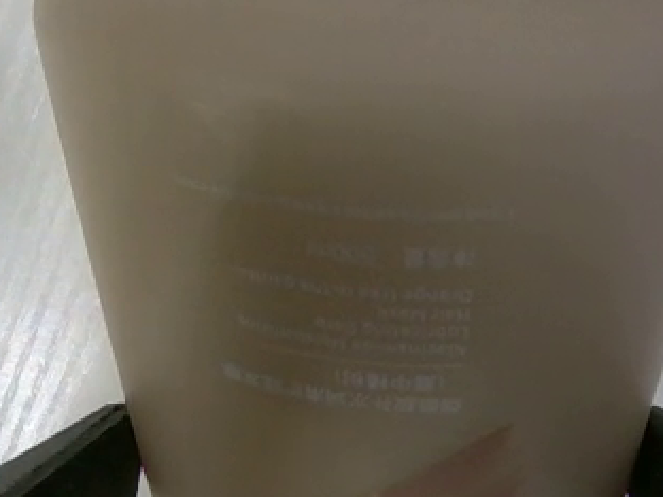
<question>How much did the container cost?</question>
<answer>I can't tell its price from the photo.</answer>
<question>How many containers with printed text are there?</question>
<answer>Just one.</answer>
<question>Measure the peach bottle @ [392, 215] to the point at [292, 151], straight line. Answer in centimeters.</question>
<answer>1.2 centimetres</answer>
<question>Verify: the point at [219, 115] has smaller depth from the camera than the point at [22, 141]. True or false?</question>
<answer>true</answer>
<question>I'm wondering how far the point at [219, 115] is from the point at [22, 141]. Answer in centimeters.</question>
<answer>7.9 centimetres</answer>
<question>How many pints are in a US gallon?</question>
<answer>Eight pints.</answer>
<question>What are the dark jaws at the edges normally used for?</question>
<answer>They are normally used for gripping and holding objects.</answer>
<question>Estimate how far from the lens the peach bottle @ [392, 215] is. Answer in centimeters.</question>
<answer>8.4 centimetres</answer>
